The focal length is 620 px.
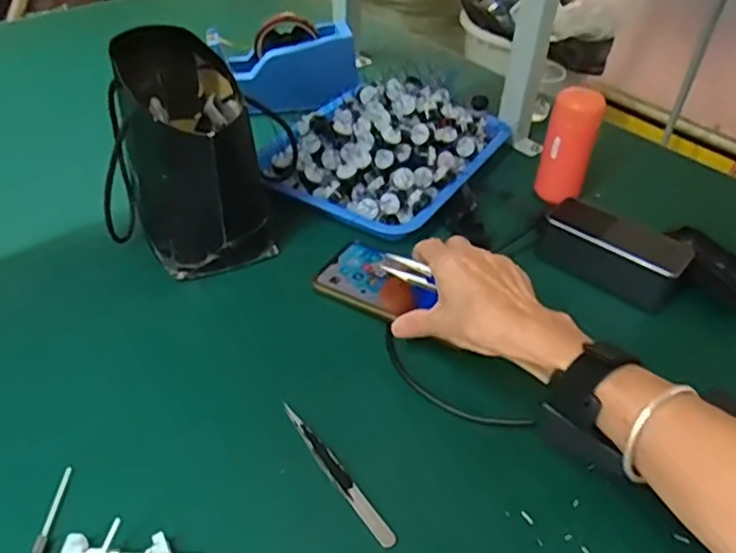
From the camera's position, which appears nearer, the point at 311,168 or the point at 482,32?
the point at 311,168

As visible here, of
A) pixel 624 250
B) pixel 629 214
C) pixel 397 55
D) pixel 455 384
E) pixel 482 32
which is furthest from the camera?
pixel 482 32

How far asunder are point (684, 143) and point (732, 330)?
1805 millimetres

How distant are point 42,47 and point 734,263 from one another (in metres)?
1.375

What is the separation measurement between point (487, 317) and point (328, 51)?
21.61 inches

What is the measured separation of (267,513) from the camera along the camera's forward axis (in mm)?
416

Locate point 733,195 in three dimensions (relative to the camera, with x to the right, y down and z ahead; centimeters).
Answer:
(46.5, -10.3, 79.2)

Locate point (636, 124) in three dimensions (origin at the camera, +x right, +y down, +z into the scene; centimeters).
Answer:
(97.0, -54.8, 224.9)

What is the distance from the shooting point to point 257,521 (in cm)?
41.2

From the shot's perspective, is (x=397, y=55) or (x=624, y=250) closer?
(x=624, y=250)

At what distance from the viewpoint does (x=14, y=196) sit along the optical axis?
135.8cm

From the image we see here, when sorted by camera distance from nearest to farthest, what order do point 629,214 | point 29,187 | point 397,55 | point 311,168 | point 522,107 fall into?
point 311,168 < point 522,107 < point 629,214 < point 397,55 < point 29,187

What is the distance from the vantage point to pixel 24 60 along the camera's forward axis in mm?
1329

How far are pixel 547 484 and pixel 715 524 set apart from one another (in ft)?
0.420

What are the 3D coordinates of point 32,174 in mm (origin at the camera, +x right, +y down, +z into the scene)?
(-741, -224, 1374)

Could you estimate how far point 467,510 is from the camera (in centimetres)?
42.7

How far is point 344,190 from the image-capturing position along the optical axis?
652 mm

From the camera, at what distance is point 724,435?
1.093 ft

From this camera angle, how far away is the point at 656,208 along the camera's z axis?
0.858 metres

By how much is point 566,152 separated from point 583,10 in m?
1.472

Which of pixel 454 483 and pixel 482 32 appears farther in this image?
pixel 482 32

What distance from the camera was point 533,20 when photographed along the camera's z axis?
700 millimetres

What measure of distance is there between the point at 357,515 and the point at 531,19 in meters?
0.567
